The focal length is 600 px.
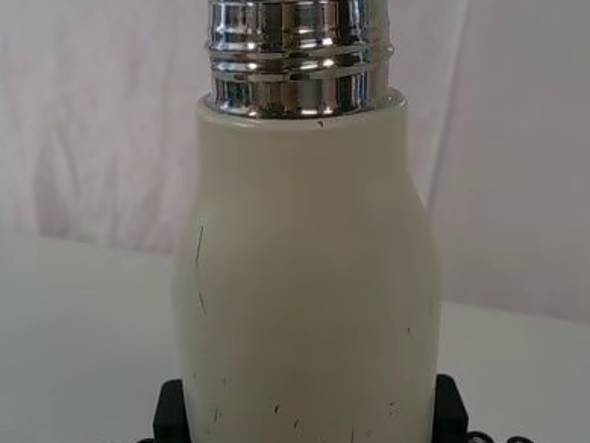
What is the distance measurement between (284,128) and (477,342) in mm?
359

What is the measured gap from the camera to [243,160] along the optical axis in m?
0.123

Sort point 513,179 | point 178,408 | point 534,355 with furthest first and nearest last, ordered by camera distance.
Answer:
point 513,179 > point 534,355 > point 178,408

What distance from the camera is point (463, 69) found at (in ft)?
1.582

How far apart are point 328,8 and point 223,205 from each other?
0.046 m

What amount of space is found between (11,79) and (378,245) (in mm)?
629

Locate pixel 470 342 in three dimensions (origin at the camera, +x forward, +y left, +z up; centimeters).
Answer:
(43.4, -12.7, -8.7)

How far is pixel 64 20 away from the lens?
59.6 cm

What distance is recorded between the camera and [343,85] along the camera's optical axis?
0.119 metres

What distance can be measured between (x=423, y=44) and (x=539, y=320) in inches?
9.36

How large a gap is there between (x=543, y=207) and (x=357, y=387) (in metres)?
0.409

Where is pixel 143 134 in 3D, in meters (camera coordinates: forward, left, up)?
(0.605, 0.155, 0.089)

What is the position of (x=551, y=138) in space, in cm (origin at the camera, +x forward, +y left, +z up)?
(47.8, -20.5, 6.6)

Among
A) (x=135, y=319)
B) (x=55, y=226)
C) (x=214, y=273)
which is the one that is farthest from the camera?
(x=55, y=226)

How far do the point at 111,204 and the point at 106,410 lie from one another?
1.084ft

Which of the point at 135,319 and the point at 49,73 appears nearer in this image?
the point at 135,319

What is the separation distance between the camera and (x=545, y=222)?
498 mm

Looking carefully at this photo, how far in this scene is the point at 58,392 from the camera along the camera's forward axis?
37.1 cm

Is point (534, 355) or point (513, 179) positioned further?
point (513, 179)

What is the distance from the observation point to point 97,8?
1.903ft

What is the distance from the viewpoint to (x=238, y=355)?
0.136 meters

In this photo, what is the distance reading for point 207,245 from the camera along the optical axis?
0.436 ft

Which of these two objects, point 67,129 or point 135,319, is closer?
point 135,319
